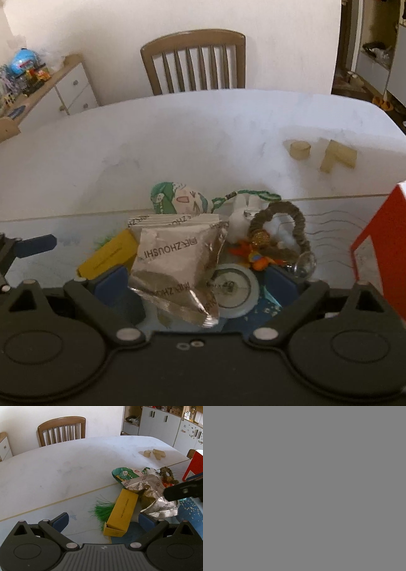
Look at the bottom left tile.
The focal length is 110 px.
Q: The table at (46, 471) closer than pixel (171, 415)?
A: yes
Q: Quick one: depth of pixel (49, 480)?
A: 23.9 cm, roughly.
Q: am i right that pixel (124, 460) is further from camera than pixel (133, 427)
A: no
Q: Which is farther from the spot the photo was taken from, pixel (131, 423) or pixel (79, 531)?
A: The farther one is pixel (131, 423).
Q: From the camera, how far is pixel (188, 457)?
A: Pixel (188, 457) sits about 55.6 cm away.
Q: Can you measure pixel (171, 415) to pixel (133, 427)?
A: Just about 113.0 cm.
